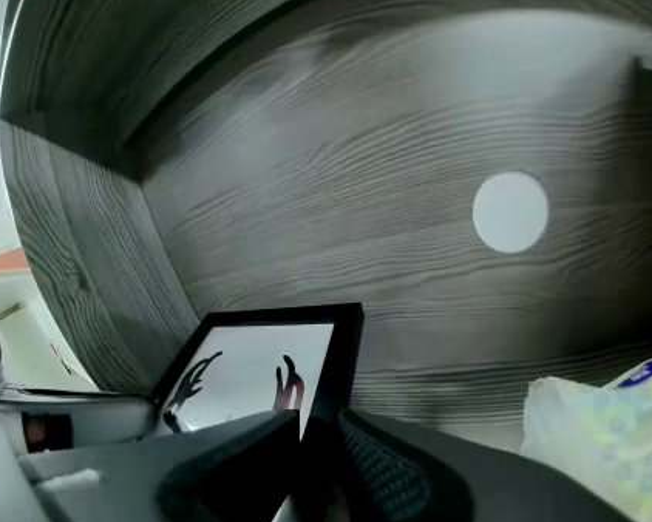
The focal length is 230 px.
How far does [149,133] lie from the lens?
0.619 feet

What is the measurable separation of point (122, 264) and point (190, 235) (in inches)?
2.92

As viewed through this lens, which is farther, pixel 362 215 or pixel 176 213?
pixel 176 213

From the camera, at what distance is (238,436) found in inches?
2.45

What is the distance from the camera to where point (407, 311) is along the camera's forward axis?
0.530 ft

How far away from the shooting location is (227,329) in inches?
6.43

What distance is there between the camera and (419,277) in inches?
5.97

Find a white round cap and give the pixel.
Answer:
(510,210)

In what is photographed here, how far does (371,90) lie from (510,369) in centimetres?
21.9

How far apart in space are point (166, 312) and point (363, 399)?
0.740ft

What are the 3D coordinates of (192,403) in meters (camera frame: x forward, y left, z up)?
(0.123, 0.089, -0.092)

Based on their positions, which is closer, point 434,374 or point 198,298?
point 434,374

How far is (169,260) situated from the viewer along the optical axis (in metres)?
0.233

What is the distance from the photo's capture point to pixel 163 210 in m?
0.215

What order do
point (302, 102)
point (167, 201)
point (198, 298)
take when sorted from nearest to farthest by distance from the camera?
1. point (302, 102)
2. point (167, 201)
3. point (198, 298)

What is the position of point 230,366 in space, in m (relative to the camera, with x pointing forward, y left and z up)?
(0.136, 0.063, -0.068)

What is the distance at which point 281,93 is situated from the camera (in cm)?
14.3

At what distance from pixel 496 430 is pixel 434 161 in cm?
24.0
